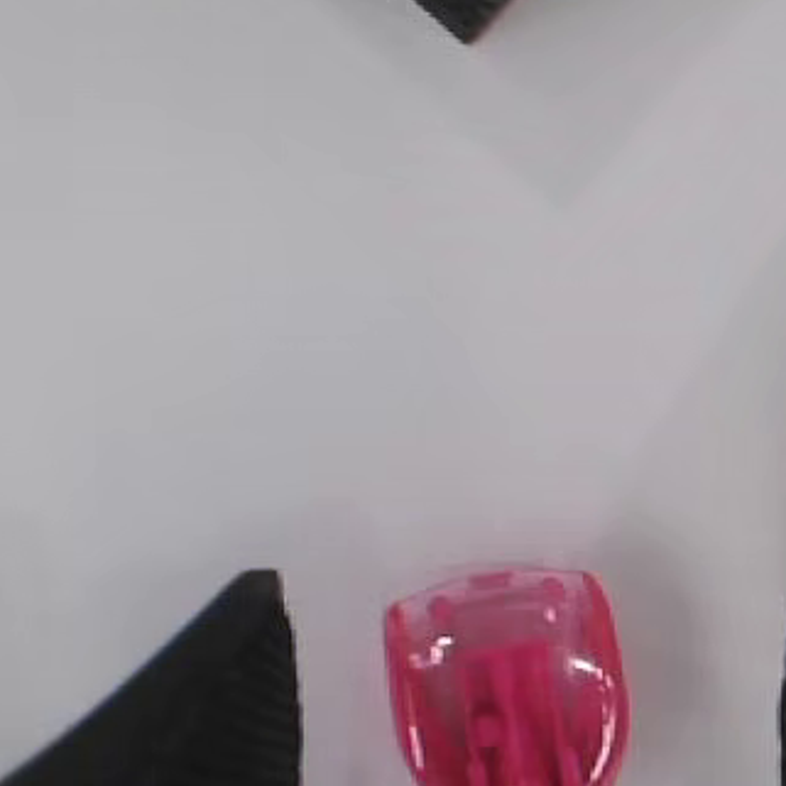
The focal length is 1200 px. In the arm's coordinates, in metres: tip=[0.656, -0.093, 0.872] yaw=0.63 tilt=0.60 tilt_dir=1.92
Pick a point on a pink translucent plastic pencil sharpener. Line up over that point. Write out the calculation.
Pink translucent plastic pencil sharpener: pixel (503, 662)
Spot straight below the gripper: (441, 572)
Offset right in the image ≈ 0.009 m
Offset up in the image ≈ -0.014 m
Image right, in the arm's axes = (cos(yaw), sin(yaw)) = (cos(0.63), sin(0.63)) = (0.808, 0.589)
Image up, in the arm's axes = (-sin(yaw), cos(yaw)) = (-0.589, 0.808)
Move = offset right × image right + offset up × image up = 0.009 × (0.808, 0.589) + (-0.014) × (-0.589, 0.808) = (0.016, -0.006) m
Target = tip + move = (0.656, -0.093) + (0.016, -0.006) = (0.672, -0.099) m
Distance to move = √(0.016² + (-0.006)²) = 0.017 m
Already lined up (within 0.02 m)? 0.017 < 0.02, so yes
